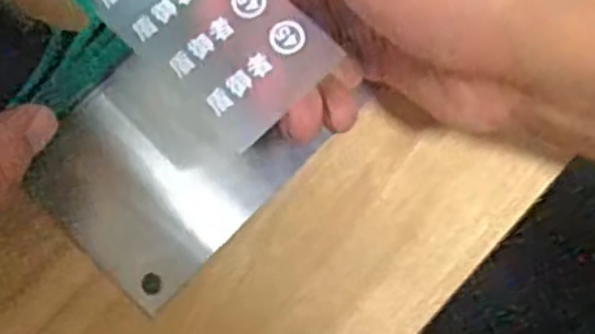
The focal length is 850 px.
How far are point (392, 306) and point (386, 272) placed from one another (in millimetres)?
12

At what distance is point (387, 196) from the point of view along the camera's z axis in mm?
295

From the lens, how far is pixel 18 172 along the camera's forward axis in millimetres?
237

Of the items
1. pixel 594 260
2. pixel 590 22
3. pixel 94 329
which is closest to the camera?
pixel 590 22

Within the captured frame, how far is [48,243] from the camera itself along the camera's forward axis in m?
0.281

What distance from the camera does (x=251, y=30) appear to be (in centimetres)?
25.6

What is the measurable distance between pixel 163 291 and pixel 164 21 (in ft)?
0.296

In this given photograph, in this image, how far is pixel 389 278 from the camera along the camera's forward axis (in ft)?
0.947

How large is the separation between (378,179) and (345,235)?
2.3 centimetres

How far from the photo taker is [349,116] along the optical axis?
266 mm

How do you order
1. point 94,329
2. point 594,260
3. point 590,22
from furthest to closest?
point 594,260, point 94,329, point 590,22

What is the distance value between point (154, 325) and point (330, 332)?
0.059 meters

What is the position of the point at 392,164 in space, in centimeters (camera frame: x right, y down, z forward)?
(3.3, -0.1, 29.9)

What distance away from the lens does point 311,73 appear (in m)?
0.261

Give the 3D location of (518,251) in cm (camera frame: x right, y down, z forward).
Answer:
(10.5, 4.1, 41.7)

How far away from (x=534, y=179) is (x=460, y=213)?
0.029 metres

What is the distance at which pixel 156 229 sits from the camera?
28.3 centimetres

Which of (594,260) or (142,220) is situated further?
(594,260)

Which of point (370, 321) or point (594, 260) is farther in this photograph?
point (594, 260)

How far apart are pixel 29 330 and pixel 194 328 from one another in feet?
0.183

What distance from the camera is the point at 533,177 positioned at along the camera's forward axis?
0.989 ft

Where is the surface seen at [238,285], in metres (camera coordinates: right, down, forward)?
(-0.020, 0.040, 0.284)

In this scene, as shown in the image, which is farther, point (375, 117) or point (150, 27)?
point (375, 117)
